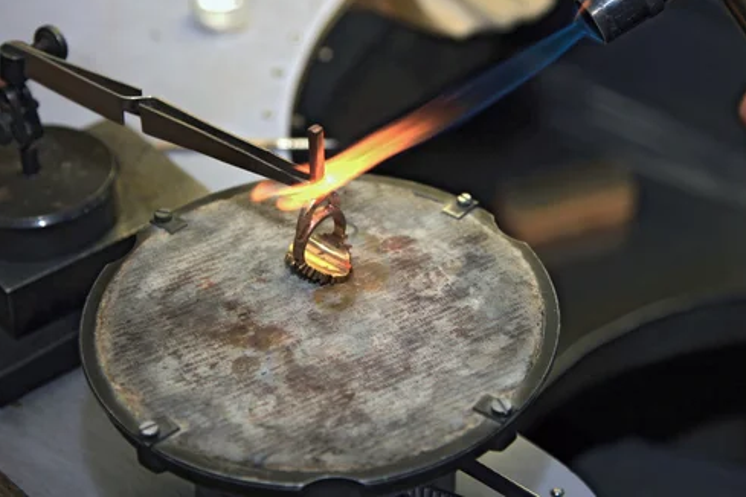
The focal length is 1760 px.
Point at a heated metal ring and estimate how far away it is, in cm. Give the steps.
Pixel: (321, 247)
Opposite edges: (321, 282), (324, 197)
Size in the image = sqrt((324 - 321)^2 + (282 - 197)^2) = 85 px
Real size ≈ 2.9 cm
Depth = focal length * real size / size in the image = 1760 * 2.9 / 85 = 60.0 cm
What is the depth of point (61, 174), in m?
0.671
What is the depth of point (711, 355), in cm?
80.6
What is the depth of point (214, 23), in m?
0.881
